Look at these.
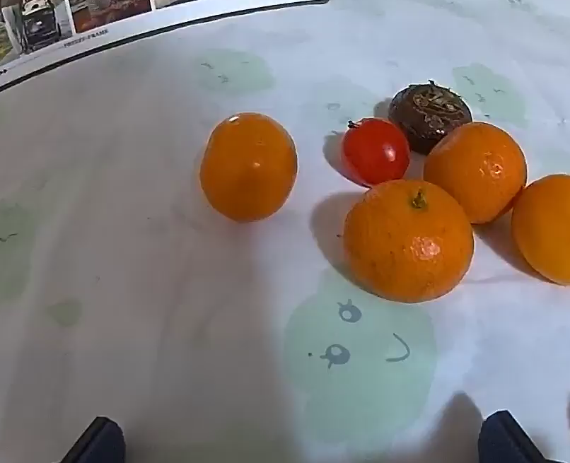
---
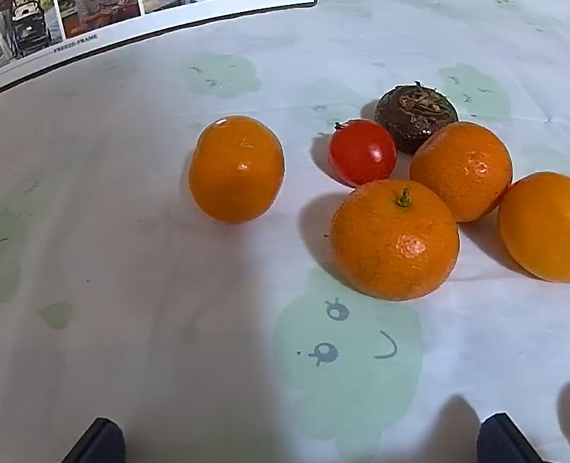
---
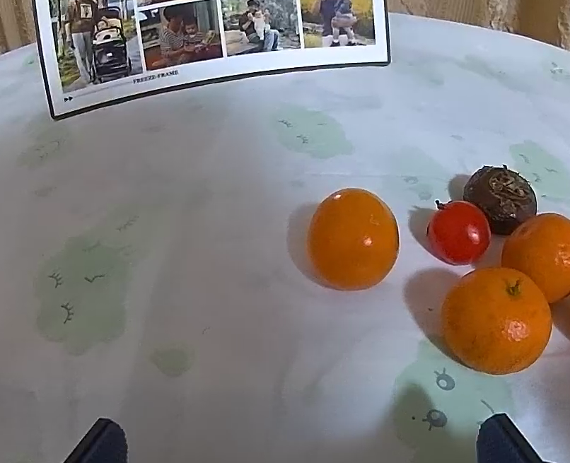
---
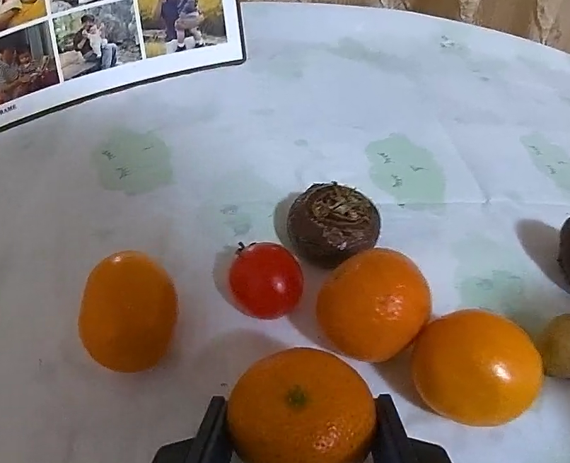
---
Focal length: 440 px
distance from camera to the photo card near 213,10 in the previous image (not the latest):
31.7 centimetres
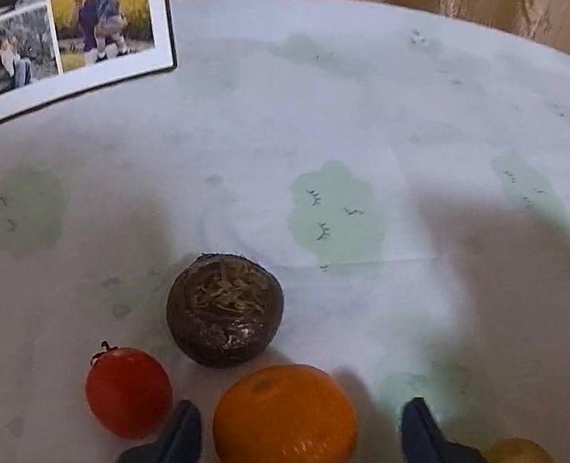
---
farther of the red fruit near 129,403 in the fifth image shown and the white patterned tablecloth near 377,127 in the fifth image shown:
The white patterned tablecloth
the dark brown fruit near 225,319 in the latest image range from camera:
13.3 centimetres
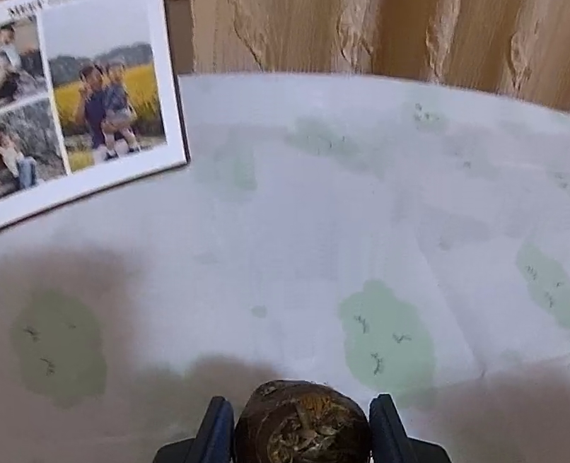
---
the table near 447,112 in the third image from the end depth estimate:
29.7 centimetres
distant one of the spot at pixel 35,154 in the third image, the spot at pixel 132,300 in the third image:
The spot at pixel 35,154 in the third image
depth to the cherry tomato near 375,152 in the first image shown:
16.2 centimetres
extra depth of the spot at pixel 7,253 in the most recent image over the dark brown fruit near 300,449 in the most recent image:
12.0 centimetres
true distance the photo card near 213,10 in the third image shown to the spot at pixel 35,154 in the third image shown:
17.5 centimetres
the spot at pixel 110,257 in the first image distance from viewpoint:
15.3 centimetres
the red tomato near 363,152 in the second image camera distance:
16.4 centimetres
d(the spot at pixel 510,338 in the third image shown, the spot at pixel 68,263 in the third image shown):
18.7 centimetres
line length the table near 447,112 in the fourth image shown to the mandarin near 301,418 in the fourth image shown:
26.7 centimetres
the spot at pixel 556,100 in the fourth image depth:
35.3 centimetres
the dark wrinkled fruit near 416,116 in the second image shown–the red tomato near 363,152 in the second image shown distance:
3.9 centimetres
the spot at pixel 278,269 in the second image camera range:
14.7 centimetres
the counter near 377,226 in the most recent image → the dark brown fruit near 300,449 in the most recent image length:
17.4 centimetres
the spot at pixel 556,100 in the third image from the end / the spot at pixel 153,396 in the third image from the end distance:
42.1 centimetres
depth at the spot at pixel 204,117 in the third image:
29.1 centimetres
